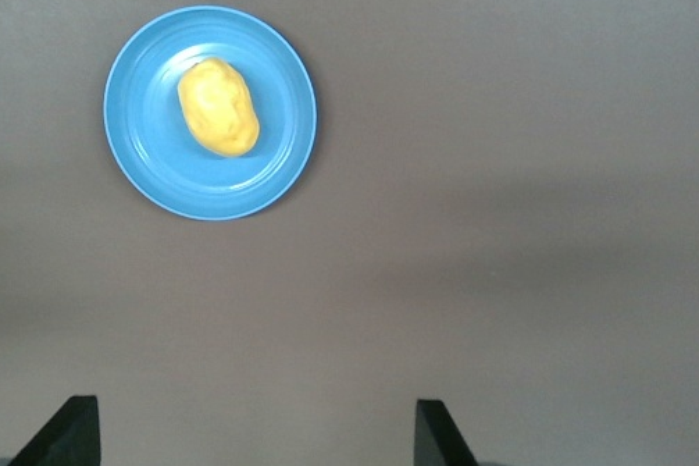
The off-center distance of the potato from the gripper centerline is 60 mm left.
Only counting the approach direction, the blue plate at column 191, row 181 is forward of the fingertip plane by 377 mm.
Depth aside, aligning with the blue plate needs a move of 91 mm left and 50 mm up.
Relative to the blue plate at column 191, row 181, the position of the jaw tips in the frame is lower.
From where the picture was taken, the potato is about 466 mm away.
